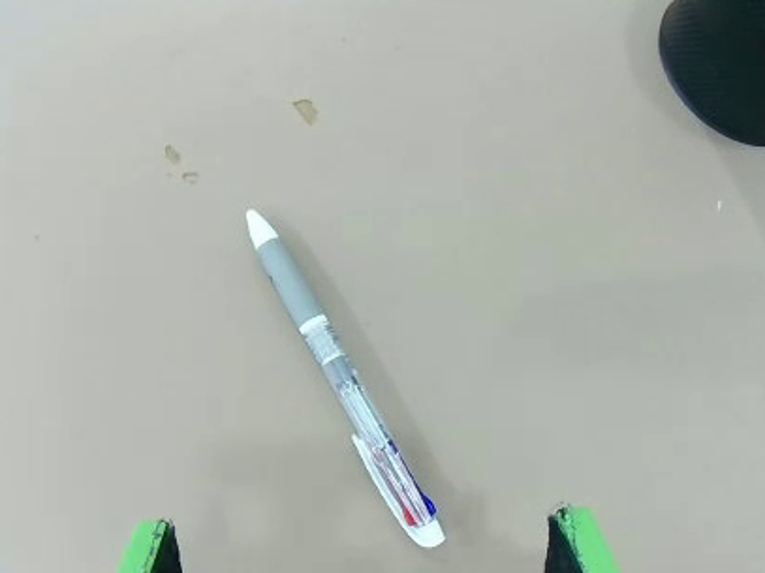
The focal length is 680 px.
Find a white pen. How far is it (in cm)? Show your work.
Position in the image: (343, 378)
Edges: (246, 216), (433, 546)
Size in pixels = sqrt((433 - 246)^2 + (546 - 216)^2) = 379 px
Real size ≈ 14.0 cm
Depth = focal length * real size / size in pixels = 680 * 14.0 / 379 = 25.1 cm
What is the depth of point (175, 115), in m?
0.272
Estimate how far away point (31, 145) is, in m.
0.281
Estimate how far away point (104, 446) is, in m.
0.260
